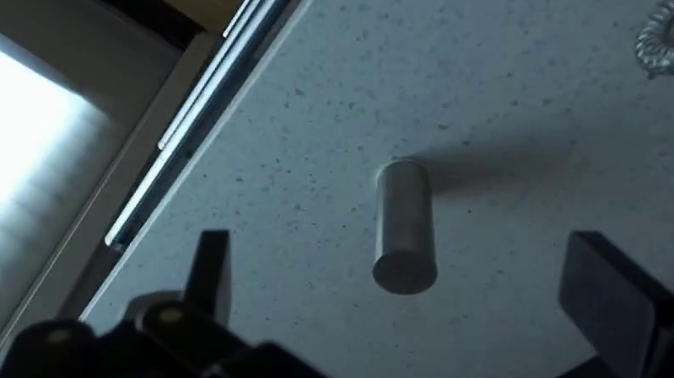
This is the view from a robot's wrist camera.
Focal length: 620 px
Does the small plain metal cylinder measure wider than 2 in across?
no
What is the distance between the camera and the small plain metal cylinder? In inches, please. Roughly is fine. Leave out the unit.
12
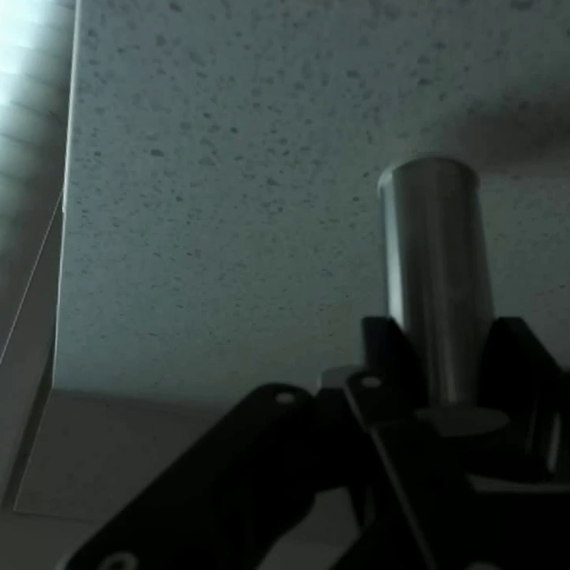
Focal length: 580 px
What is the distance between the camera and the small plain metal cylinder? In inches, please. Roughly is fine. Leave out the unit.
7
